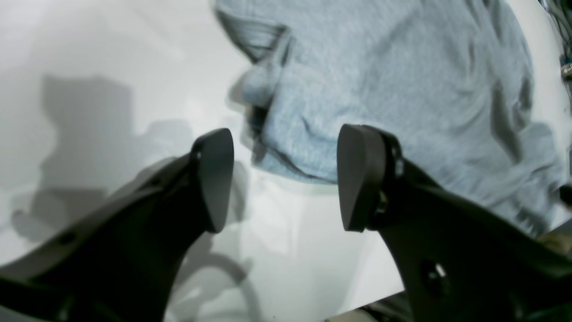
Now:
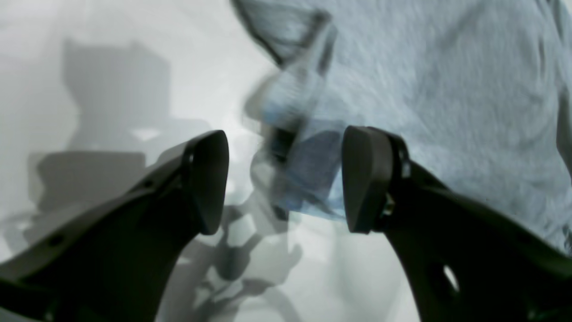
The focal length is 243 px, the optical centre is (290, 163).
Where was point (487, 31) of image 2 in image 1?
[415, 41]
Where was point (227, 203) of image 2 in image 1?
hidden
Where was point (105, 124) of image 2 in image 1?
[128, 103]
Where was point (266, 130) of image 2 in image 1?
[248, 110]
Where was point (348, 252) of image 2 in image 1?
[313, 207]
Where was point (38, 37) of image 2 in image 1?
[80, 42]
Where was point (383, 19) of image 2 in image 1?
[331, 32]
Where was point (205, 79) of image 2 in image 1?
[200, 73]
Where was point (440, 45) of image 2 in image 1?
[377, 51]
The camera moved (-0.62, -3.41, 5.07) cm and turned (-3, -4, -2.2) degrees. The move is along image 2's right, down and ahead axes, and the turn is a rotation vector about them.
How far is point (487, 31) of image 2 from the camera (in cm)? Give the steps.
Same point in image 1: (415, 41)
Lens distortion: small
Corrected for the turn = (415, 41) rotated by (3, 4, 2.2) degrees = (447, 25)
Disparity in x = 447 - 487 = -40 px
Pixels from centre = 447 - 290 = 157 px
Depth = (focal length × move right - pixels from centre × move ahead) / disparity = (243 × (-0.62) - 157 × 5.07) / (-40) = (-150.66 - 795.99) / (-40) = -946.65 / (-40) = 23.7 cm
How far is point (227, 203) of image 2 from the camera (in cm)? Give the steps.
Same point in image 1: hidden, so can't triangulate
Depth by eye ≈ 14.0 cm
